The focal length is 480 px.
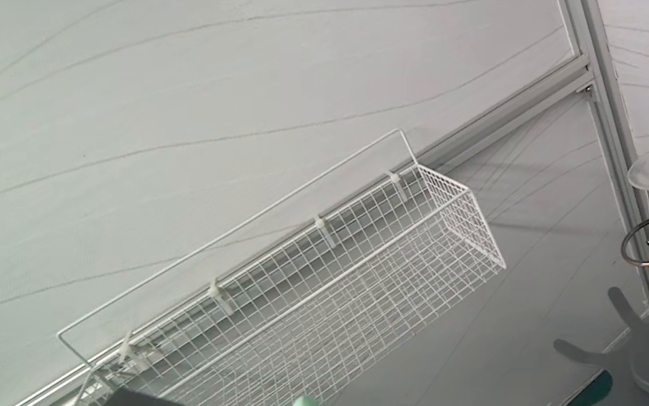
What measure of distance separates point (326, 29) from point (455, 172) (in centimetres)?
20.0

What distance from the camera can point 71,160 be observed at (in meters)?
0.498

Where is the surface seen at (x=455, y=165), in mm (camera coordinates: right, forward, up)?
(153, 546, 42)

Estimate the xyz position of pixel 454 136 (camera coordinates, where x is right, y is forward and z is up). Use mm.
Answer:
(150, 542, 72)

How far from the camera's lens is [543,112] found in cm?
56.6

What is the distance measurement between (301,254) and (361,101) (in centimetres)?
16.3

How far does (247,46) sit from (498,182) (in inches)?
12.10

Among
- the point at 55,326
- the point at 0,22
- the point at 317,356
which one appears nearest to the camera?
the point at 0,22

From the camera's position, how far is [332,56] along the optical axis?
1.700ft

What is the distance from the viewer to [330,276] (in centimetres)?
54.7

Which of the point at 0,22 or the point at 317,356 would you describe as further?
the point at 317,356

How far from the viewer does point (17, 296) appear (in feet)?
1.672

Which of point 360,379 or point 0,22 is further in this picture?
point 360,379

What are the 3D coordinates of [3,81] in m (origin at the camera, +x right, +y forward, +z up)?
(-0.234, 0.480, 0.084)

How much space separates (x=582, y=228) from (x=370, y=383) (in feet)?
1.140

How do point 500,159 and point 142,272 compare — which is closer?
point 142,272

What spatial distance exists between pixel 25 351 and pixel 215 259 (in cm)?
16.6

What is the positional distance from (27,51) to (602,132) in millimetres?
589

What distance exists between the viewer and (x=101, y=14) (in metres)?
0.483

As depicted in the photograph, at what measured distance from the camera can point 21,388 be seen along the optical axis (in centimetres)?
52.6

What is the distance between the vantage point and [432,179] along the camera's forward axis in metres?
0.494

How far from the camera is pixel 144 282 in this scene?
0.514 meters

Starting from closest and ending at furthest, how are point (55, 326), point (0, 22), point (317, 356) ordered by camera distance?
point (0, 22), point (55, 326), point (317, 356)
